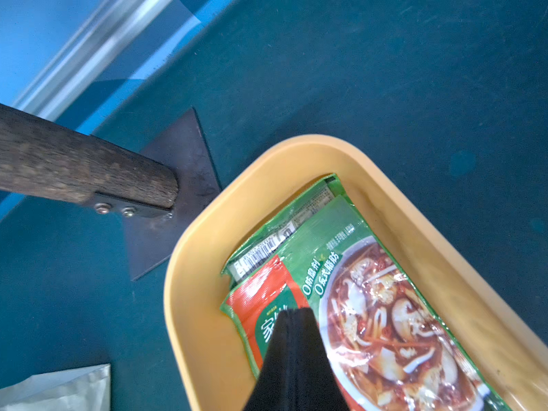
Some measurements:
Operator: Which way along the image's horizontal axis does the packet @ (401, 364) need to go to meet the dark base plate @ (177, 149)? Reply with left or right.
Robot: left
Operator: Relative to where the packet @ (401, 364) is in the frame, is the dark base plate @ (177, 149) up or down?
Robot: up
Operator: If someone dragged the packet @ (401, 364) to the dark base plate @ (177, 149), would that drag bring the object closer to the camera or farther from it?
Robot: farther
